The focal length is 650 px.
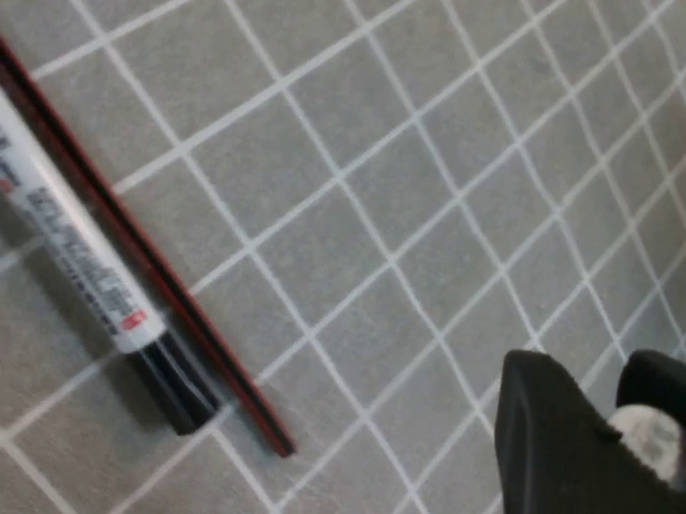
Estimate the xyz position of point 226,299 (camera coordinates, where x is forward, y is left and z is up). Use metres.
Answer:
(0.252, 0.043, -0.013)

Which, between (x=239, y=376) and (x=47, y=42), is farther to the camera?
(x=239, y=376)

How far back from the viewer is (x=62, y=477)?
22.0 cm

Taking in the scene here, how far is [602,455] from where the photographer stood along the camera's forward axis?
0.264 ft

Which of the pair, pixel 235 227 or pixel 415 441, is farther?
pixel 415 441

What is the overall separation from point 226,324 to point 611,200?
256 millimetres

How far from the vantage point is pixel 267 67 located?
0.263 m

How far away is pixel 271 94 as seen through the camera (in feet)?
0.866

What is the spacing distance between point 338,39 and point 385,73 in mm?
28

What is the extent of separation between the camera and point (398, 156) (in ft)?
0.987

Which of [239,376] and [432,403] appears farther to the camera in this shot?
[432,403]

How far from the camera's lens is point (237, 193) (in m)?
0.255

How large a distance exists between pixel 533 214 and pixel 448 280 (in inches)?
2.77

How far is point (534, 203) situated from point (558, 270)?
0.137ft

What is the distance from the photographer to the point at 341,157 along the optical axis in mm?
283

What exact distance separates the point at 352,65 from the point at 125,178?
11.3 centimetres

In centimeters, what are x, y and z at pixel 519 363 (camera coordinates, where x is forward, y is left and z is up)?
(10.9, -3.1, -1.6)

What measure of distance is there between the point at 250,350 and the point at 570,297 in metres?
0.202

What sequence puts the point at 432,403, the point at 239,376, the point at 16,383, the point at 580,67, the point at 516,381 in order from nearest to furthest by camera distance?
the point at 516,381 → the point at 16,383 → the point at 239,376 → the point at 432,403 → the point at 580,67

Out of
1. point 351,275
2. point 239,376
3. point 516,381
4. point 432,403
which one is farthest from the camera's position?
point 432,403

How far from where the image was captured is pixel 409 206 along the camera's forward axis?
305 mm

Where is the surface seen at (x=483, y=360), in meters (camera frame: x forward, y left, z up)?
(0.333, -0.076, -0.049)

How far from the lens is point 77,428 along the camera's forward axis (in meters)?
0.222
